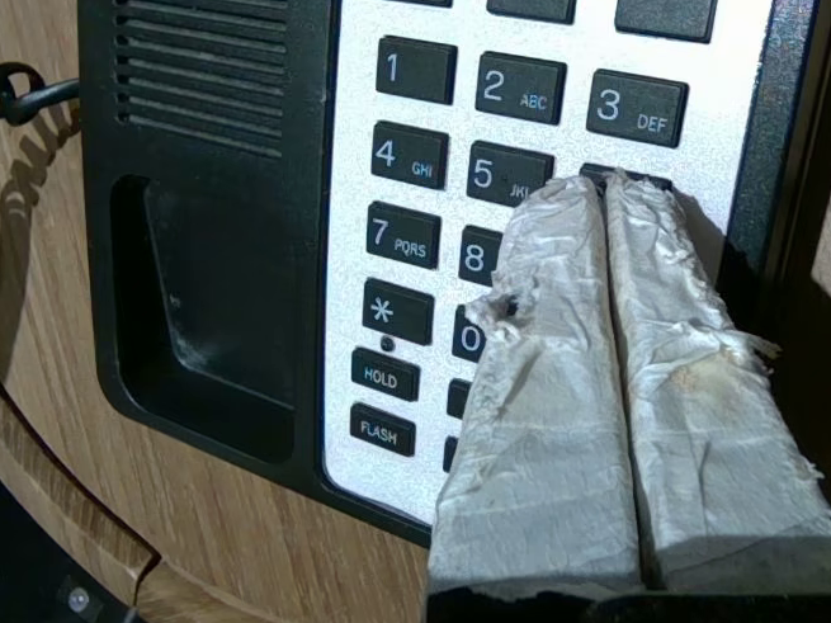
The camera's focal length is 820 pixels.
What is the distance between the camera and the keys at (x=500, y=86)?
Approximately 138 millimetres

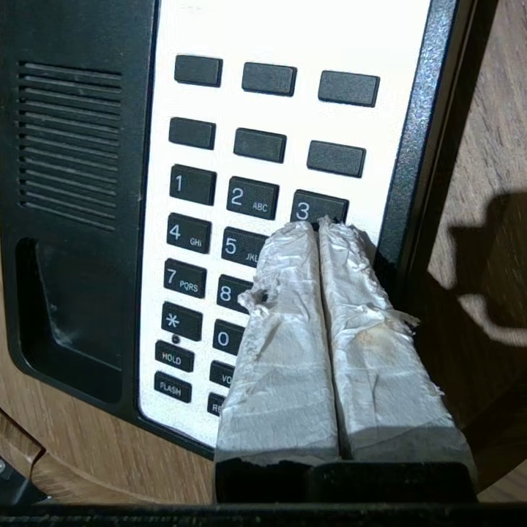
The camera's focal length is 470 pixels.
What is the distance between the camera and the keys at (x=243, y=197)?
Approximately 138 millimetres

